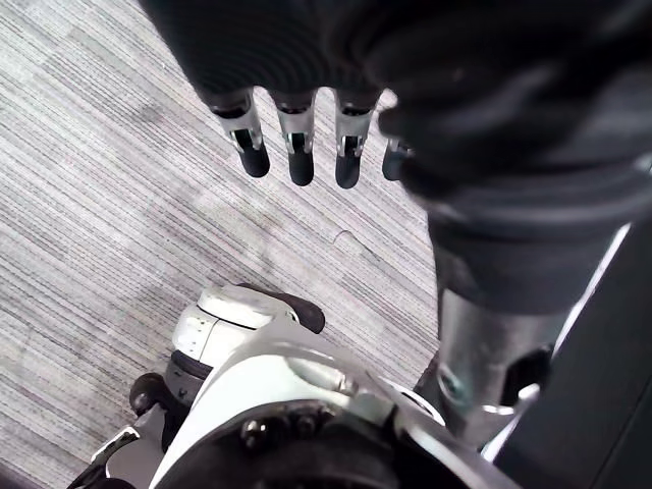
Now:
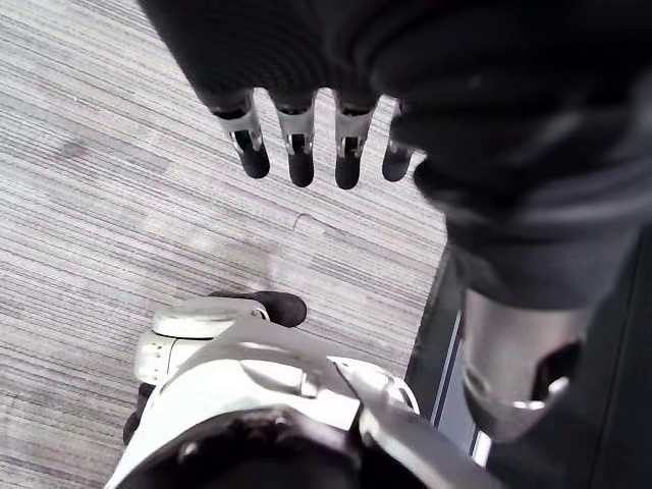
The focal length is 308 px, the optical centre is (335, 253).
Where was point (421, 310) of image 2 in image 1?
[432, 353]
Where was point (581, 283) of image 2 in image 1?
on the gripper
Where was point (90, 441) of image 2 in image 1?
[95, 391]
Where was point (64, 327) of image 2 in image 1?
[100, 279]
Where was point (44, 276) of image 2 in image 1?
[93, 227]
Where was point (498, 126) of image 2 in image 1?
on the gripper
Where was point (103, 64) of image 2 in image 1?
hidden
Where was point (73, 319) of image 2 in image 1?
[110, 274]
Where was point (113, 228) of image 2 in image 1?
[168, 199]
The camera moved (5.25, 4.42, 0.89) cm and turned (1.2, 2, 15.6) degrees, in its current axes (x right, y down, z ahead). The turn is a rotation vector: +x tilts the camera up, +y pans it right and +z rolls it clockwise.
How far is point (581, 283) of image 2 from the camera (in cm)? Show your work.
Match in image 1: it moves with the camera, so can't triangulate
Depth by eye ≈ 6.3 cm
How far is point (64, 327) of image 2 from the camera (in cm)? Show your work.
Match in image 1: (100, 279)
Lens distortion: small
Without the rotation = (100, 279) rotated by (-1.2, -2, -15.6) degrees = (99, 352)
Disparity in x = 99 − 64 = 35 px
Pixels from centre = 99 − 335 = -236 px
Depth = (focal length × move right − pixels from centre × move ahead) ÷ disparity = (308 × 5.25 − (-236) × 0.89) ÷ 35 = (1617 − (-210.04)) ÷ 35 = 1827.04 ÷ 35 = 52.2 cm
